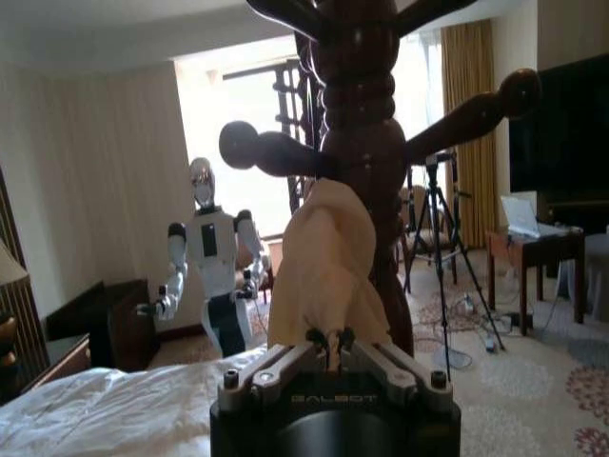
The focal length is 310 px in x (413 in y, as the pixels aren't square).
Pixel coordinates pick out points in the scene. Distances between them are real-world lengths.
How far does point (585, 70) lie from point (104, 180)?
15.905 ft

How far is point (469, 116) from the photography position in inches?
10.84

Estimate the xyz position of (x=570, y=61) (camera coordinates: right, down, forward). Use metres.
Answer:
(2.971, -1.479, 3.485)

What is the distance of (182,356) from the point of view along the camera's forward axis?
10.637 ft

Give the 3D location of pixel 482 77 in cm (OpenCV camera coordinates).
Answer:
(241.3, -163.4, 424.3)

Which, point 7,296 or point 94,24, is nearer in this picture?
point 7,296

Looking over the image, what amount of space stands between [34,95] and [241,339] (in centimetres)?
265.5

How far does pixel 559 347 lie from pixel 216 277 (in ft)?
8.625

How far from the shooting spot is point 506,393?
209.8 cm

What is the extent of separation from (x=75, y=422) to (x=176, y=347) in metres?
2.123

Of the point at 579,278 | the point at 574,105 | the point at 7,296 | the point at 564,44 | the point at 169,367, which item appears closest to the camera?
the point at 169,367

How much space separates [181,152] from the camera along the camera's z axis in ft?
11.087

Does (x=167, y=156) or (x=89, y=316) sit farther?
(x=167, y=156)

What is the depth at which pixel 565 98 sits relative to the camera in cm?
292.9

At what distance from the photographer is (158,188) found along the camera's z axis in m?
3.394

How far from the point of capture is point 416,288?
3.676 meters

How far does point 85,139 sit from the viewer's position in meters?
3.222

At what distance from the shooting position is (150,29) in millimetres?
3056

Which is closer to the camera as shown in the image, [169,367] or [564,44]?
[169,367]

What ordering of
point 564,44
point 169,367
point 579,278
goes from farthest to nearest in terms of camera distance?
1. point 564,44
2. point 579,278
3. point 169,367

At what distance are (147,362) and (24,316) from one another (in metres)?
1.133

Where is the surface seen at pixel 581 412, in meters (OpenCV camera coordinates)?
(1.674, 0.812, 1.886)

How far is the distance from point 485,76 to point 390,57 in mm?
4848
